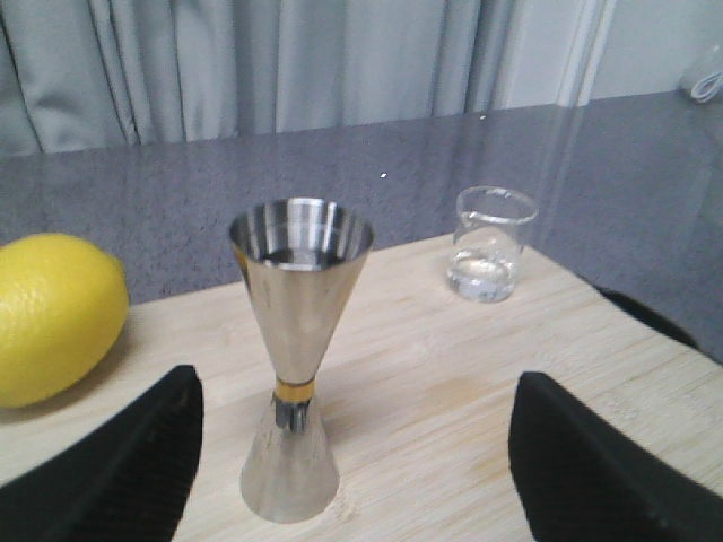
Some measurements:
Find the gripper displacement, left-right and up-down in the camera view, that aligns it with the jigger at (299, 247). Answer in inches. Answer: Needs 0.8 inches left and 0.2 inches up to point at the jigger at (299, 247).
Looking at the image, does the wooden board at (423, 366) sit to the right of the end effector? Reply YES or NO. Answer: YES
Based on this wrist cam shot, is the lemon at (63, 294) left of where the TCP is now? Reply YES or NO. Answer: YES
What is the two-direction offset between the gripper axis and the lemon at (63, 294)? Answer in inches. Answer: To line the gripper up with the lemon at (63, 294) in its own frame, it should move 4.9 inches left and 1.2 inches down.
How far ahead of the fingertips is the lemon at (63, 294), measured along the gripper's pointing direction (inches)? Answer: Approximately 4.7 inches.
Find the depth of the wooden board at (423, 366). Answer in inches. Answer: The depth is 12.0 inches.
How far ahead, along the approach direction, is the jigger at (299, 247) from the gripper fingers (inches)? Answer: About 3.3 inches along the axis.
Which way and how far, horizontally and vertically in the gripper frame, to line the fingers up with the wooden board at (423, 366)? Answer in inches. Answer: The in-plane displacement from the gripper axis to the wooden board at (423, 366) amounts to 1.4 inches right and 3.8 inches down.
